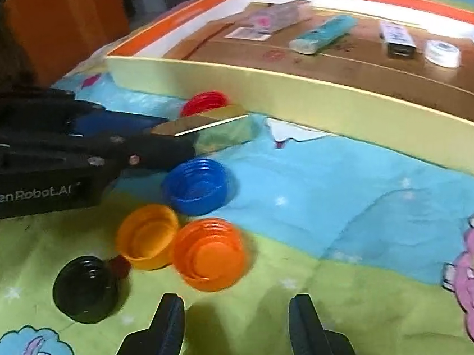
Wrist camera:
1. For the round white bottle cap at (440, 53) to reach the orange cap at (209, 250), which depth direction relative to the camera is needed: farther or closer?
Closer
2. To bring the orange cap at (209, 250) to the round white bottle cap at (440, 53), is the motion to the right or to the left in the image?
Right
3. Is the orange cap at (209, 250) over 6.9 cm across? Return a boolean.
False
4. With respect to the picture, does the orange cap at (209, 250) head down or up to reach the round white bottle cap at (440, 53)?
Up
